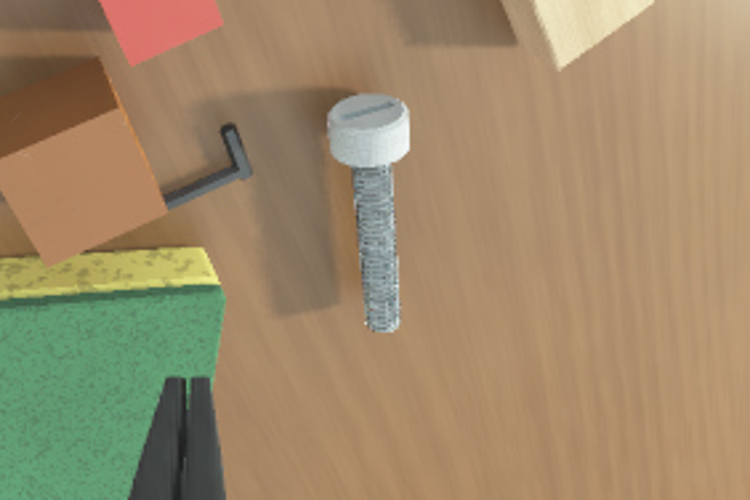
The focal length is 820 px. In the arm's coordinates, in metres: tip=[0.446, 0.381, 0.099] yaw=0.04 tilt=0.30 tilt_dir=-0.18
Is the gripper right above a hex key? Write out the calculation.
Hex key: at (219, 176)
Spot straight below the gripper: (109, 162)
Error right in the picture: about 0.033 m
Error up in the picture: about -0.026 m
Picture right, in the arm's axes = (cos(yaw), sin(yaw)) = (cos(0.04), sin(0.04)) = (0.999, 0.040)
Picture up, in the arm's axes = (-sin(yaw), cos(yaw)) = (-0.040, 0.999)
Move = error right * picture right + error up * picture up = 0.033 * (0.999, 0.040) + (-0.026) * (-0.040, 0.999) = (0.034, -0.025) m
Target = tip + move = (0.446, 0.381) + (0.034, -0.025) = (0.480, 0.356) m
Distance to move = sqrt(0.034^2 + (-0.025)^2) = 0.042 m
Lined up (within 0.02 m)? 0.042 >= 0.02, so no
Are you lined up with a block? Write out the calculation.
Block: at (70, 163)
Spot straight below the gripper: (109, 162)
Error right in the picture: about -0.008 m
Error up in the picture: about 0.001 m
Picture right, in the arm's axes = (cos(yaw), sin(yaw)) = (cos(0.04), sin(0.04)) = (0.999, 0.040)
Picture up, in the arm's axes = (-sin(yaw), cos(yaw)) = (-0.040, 0.999)
Move = error right * picture right + error up * picture up = -0.008 * (0.999, 0.040) + 0.001 * (-0.040, 0.999) = (-0.008, 0.001) m
Target = tip + move = (0.446, 0.381) + (-0.008, 0.001) = (0.438, 0.382) m
Distance to move = sqrt((-0.008)^2 + 0.001^2) = 0.008 m
Lined up (within 0.02 m)? 0.008 < 0.02, so yes
